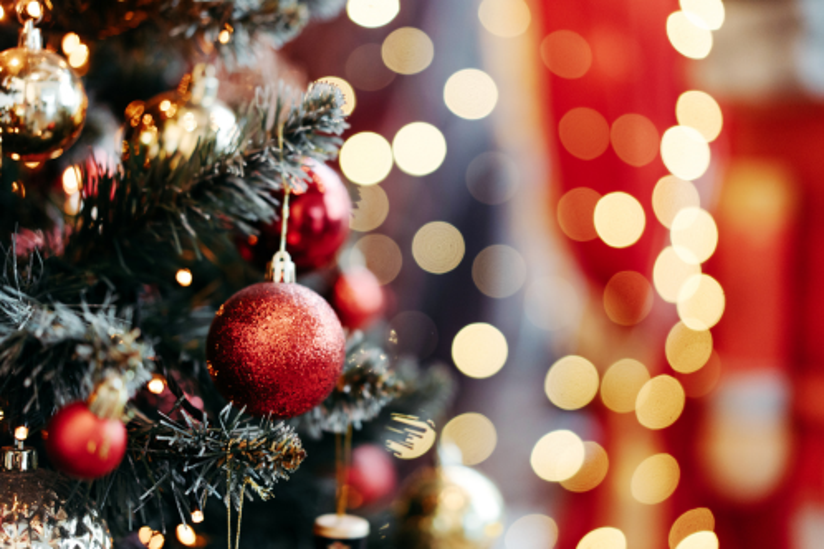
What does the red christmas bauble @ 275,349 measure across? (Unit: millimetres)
about 59 mm
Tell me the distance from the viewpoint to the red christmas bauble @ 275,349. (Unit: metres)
about 0.336 m
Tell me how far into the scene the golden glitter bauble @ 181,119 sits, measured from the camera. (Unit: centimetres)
about 41.8 cm
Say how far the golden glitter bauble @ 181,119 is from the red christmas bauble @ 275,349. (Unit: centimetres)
about 15.5 cm
